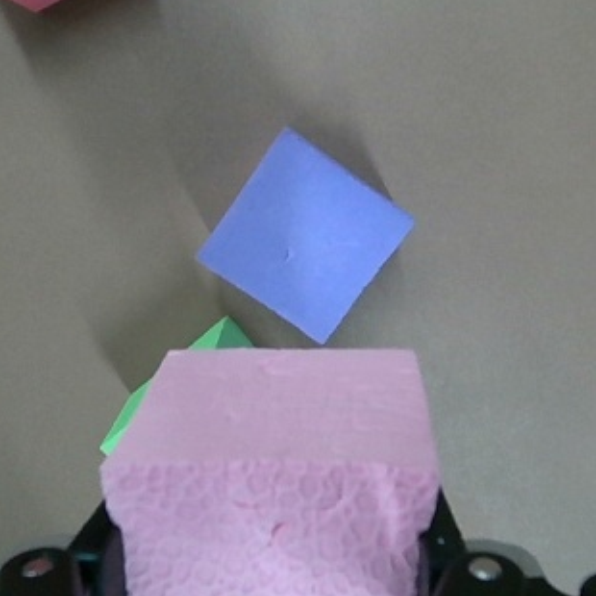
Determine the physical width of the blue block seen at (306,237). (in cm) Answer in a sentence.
To fit around the blue block seen at (306,237), the fingers should spread 5.8 cm.
